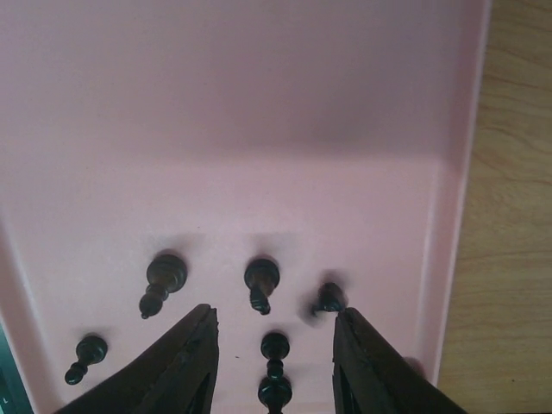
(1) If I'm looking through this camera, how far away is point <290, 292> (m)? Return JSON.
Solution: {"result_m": 0.174}
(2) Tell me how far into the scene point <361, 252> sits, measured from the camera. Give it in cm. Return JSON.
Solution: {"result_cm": 16.7}
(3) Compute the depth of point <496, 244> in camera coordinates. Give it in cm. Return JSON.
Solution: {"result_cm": 17.0}
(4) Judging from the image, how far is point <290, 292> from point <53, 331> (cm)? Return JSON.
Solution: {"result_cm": 12.9}
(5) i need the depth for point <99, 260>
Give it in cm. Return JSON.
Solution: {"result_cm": 16.7}
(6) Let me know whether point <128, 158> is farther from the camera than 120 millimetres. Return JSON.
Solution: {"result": true}
